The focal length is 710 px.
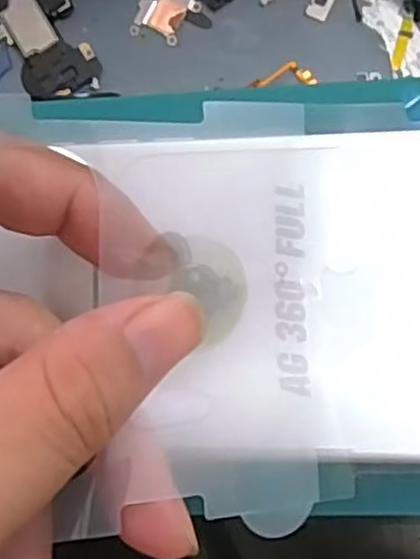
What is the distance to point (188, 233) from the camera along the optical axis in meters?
0.16

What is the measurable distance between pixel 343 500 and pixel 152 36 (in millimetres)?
132

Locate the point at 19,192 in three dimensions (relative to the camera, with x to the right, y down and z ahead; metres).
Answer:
(-0.039, -0.018, 0.141)

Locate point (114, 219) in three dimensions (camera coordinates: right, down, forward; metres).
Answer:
(-0.020, -0.013, 0.150)

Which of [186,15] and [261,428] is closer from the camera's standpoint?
[261,428]

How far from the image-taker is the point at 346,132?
166 mm

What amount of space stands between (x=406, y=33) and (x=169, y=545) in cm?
14.5

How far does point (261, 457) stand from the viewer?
16.4cm

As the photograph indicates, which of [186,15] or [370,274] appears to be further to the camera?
[186,15]

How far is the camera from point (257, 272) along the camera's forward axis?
0.16m

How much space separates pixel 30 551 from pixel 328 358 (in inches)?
3.08

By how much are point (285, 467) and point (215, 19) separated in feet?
0.40

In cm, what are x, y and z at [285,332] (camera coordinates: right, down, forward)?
(1.7, 1.2, 16.8)

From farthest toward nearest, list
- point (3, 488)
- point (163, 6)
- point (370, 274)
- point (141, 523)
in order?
point (163, 6) > point (370, 274) > point (141, 523) > point (3, 488)

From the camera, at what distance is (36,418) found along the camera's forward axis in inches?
4.87

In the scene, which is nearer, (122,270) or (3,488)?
(3,488)

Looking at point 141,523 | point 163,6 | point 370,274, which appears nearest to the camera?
point 141,523

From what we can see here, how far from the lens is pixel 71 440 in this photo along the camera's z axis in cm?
12.6

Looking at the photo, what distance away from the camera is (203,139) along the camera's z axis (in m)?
0.15

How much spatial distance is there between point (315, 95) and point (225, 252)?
5.0 centimetres

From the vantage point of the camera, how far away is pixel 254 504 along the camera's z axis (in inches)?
6.35

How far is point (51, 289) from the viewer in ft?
0.56

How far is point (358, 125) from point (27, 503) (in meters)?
0.11
